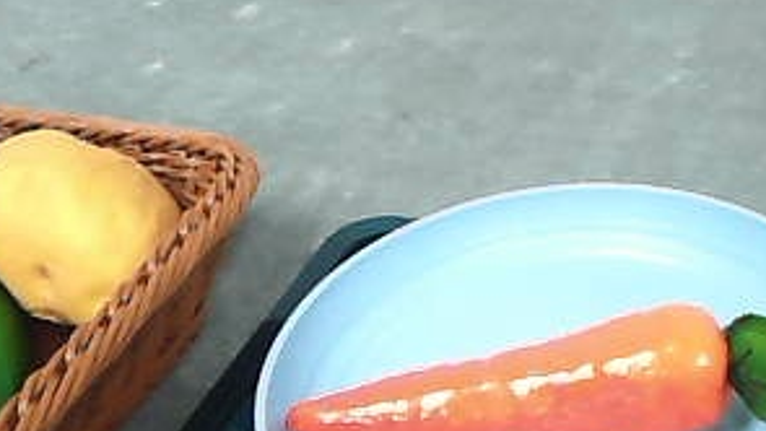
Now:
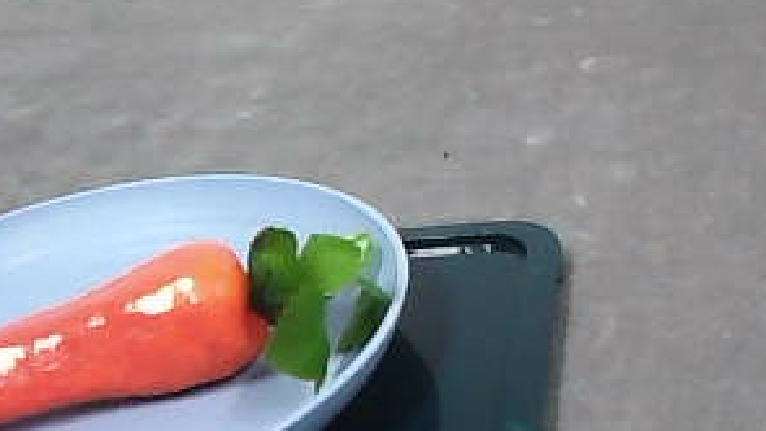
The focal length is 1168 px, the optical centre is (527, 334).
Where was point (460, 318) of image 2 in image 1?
out of view
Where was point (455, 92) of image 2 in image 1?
out of view
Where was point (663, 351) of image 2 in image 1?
out of view
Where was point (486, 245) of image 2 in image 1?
out of view
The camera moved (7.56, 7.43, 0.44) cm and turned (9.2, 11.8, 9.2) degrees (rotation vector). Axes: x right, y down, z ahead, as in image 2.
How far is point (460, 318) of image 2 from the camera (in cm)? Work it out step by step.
Same point in image 1: out of view, so can't triangulate
Estimated depth ≈ 38.0 cm
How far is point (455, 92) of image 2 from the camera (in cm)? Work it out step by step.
Same point in image 1: out of view, so can't triangulate
Estimated depth ≈ 55.3 cm
